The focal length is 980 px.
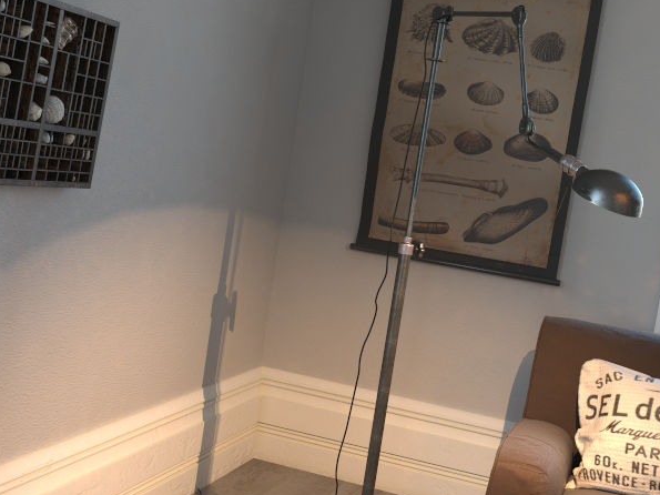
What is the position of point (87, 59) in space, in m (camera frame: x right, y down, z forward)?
(-0.57, -0.44, 2.33)

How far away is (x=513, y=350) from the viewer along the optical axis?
355cm

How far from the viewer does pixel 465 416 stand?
361 cm

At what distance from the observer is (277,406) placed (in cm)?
382

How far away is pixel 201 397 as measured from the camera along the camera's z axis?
3.37m

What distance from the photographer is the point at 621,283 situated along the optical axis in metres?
3.42

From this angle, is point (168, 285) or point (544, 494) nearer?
point (544, 494)

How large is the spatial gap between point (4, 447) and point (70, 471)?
0.29 meters

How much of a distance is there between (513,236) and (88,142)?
167 cm

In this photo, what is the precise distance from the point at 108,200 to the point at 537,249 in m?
1.57

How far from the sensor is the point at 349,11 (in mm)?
3713

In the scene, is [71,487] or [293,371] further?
[293,371]

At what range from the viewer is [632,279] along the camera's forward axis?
3407 millimetres

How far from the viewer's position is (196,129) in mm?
3045

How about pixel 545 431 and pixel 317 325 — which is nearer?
pixel 545 431

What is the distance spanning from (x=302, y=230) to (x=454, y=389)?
84cm

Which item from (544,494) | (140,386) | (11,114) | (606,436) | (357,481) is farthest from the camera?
(357,481)

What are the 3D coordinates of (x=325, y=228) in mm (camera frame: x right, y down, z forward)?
(-16, -75, 3776)

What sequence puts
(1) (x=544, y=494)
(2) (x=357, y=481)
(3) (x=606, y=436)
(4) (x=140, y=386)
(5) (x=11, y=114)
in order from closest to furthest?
(5) (x=11, y=114) < (1) (x=544, y=494) < (3) (x=606, y=436) < (4) (x=140, y=386) < (2) (x=357, y=481)

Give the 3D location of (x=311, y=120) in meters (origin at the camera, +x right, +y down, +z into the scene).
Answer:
(-0.07, -0.49, 3.78)

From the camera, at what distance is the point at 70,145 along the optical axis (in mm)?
2348

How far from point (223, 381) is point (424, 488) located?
0.84 m

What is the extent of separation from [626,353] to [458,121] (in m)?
1.12
